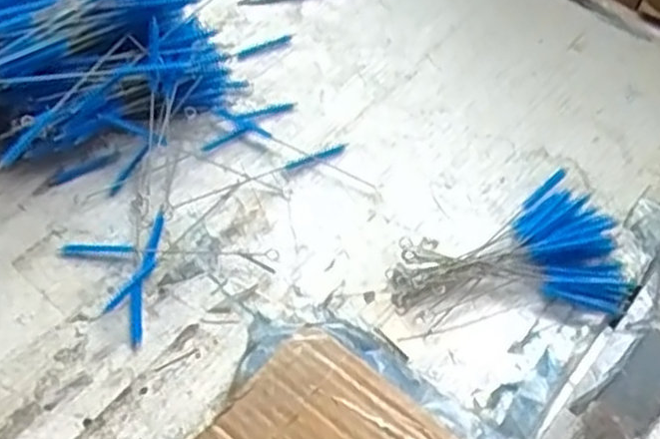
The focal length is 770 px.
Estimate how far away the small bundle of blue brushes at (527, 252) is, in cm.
44.3
